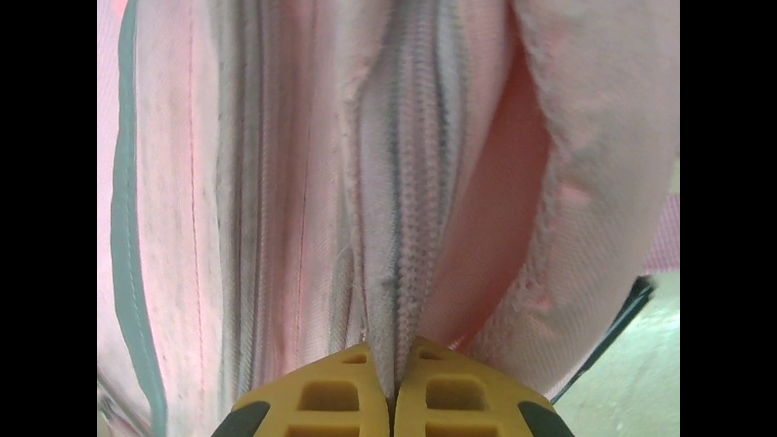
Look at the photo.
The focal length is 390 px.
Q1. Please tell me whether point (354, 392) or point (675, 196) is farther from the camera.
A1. Point (675, 196) is farther.

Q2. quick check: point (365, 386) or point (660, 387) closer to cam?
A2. Point (365, 386) is closer.

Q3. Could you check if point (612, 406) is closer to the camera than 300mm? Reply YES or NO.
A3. YES

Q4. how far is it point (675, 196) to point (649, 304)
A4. Looks like 44mm.

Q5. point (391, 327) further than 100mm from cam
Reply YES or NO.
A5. NO

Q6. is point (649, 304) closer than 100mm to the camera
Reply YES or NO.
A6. NO

